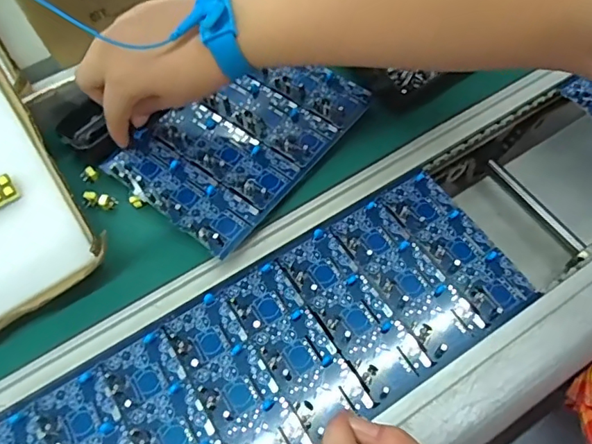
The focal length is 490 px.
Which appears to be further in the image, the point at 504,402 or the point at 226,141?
the point at 226,141

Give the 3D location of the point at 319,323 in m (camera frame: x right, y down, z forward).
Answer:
(0.017, 0.074, 0.360)

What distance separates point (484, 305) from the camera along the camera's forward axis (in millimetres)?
358

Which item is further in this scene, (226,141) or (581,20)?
(226,141)

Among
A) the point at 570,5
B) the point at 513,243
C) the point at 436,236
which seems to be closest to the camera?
the point at 570,5

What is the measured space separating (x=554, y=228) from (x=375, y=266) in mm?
208

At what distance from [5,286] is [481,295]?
1.121ft

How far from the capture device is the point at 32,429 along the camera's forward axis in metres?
0.332

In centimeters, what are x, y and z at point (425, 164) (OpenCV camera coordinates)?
(11.1, -5.0, 42.3)

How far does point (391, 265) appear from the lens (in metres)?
0.378

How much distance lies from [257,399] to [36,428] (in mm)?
150

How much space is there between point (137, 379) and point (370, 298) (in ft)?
0.579

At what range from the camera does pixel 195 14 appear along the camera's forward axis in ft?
1.027

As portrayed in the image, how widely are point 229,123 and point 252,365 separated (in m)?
0.197

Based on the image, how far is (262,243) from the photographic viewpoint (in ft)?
1.266

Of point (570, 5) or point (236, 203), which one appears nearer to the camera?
point (570, 5)

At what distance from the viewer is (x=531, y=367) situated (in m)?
0.327

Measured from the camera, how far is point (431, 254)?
1.251ft

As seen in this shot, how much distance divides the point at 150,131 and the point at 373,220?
20.0 cm

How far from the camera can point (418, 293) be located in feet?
1.205

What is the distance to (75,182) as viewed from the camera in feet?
1.356

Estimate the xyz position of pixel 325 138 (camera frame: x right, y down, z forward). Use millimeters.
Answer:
(24, -68, 403)

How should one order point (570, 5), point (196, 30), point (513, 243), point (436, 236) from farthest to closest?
point (513, 243), point (436, 236), point (196, 30), point (570, 5)
